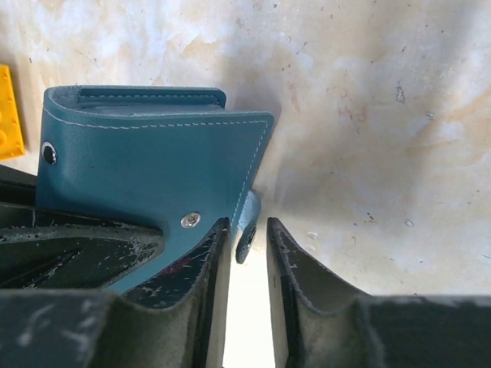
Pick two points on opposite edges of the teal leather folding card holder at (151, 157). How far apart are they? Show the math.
Actual span ≈ 7.9 cm
Opposite edges: (36, 187), (247, 192)
Apparent span = √((247 - 36)² + (192 - 187)²) = 211 px
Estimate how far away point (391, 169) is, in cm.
12.6
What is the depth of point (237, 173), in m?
0.146
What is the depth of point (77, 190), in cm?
10.7
